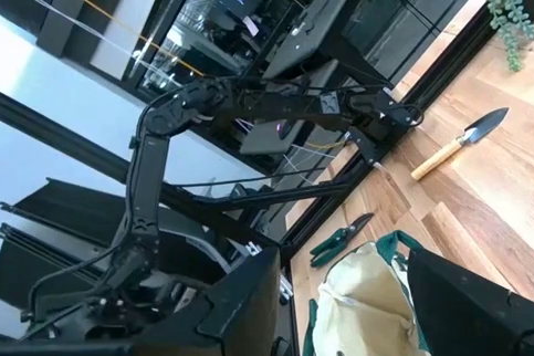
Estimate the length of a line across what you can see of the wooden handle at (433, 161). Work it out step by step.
Actual size ~ 9.3 cm
Opposite edges: (413, 177), (460, 141)
Size in pixels = sqrt((460 - 413)**2 + (177 - 141)**2) = 59 px
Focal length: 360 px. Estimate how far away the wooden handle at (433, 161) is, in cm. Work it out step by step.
Depth = focal length * actual size / size in pixels = 360 * 9.3 / 59 = 56.7 cm
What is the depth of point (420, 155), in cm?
63.8
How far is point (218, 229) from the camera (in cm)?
77.8
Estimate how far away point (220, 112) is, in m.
0.531
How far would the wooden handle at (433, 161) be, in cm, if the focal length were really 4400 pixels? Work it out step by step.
Depth = focal length * actual size / size in pixels = 4400 * 9.3 / 59 = 693.6 cm
